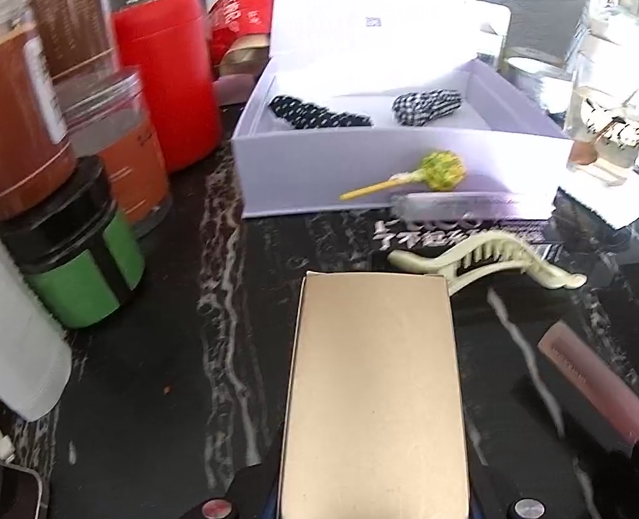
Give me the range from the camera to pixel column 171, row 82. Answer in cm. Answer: 27.5
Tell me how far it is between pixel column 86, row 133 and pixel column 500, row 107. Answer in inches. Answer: 13.2
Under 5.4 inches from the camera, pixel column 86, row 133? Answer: No.
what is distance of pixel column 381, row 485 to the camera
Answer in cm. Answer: 7.6
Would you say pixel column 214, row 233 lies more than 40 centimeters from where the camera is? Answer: No.
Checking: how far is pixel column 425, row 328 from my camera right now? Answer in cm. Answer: 10.4
